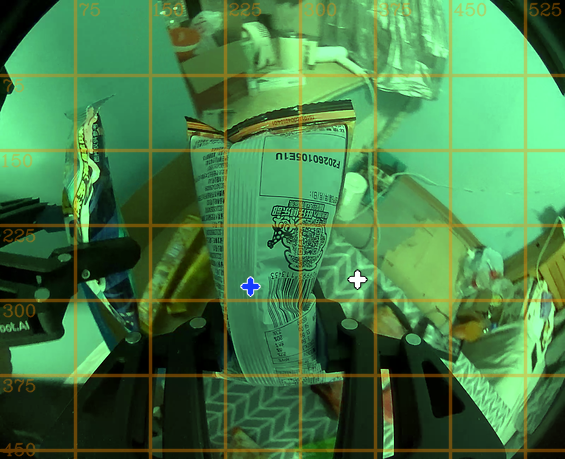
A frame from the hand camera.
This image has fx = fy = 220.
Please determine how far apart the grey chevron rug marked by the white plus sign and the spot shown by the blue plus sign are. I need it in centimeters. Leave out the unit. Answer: 28.0
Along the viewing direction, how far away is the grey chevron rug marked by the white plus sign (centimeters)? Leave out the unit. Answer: 31.0
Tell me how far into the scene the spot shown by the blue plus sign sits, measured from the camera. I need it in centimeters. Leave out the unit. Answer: 7.2
